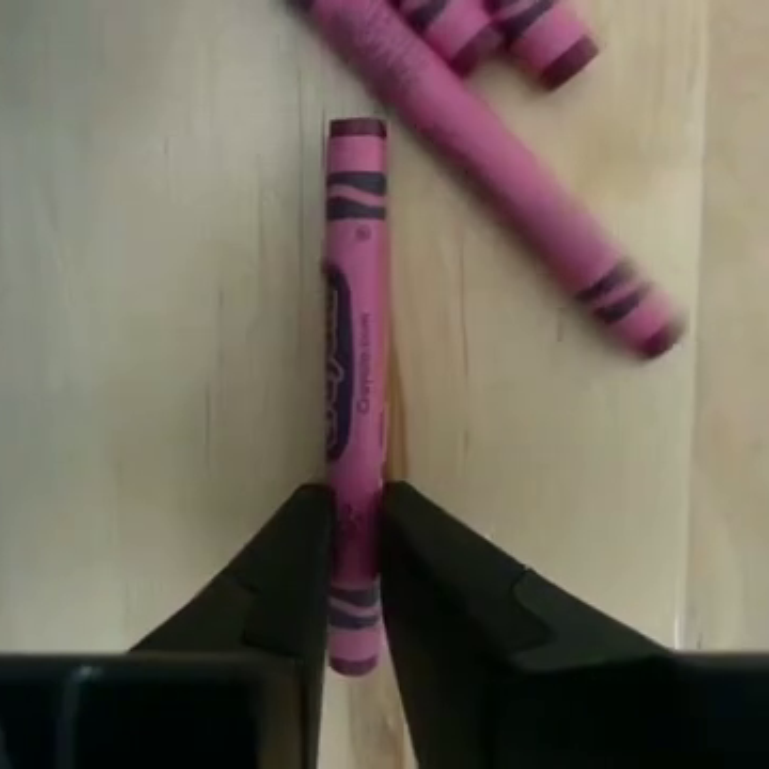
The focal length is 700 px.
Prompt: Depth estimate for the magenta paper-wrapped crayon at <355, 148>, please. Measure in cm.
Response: Approximately 9.0 cm.

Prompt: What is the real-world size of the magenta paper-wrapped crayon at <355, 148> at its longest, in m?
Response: Approximately 0.078 m.

